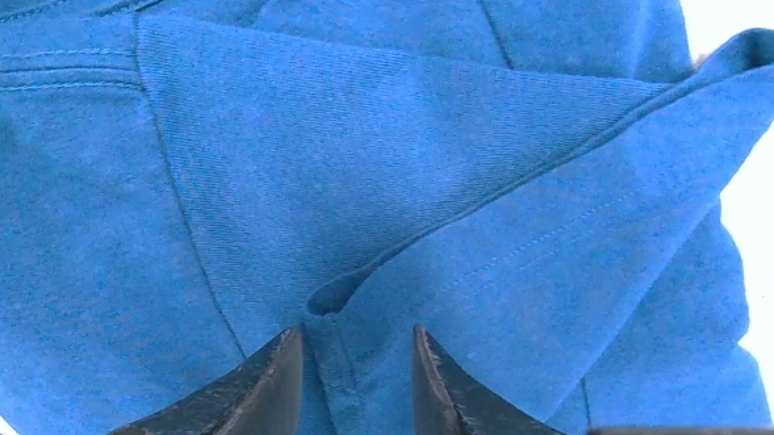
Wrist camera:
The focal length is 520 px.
For the fingertips to be even with the t-shirt located at (x=203, y=158), the arm must advance 1.2 inches.
With respect to the gripper tips, the lateral displacement of the t-shirt located at (x=203, y=158) is 1.6 inches to the left.
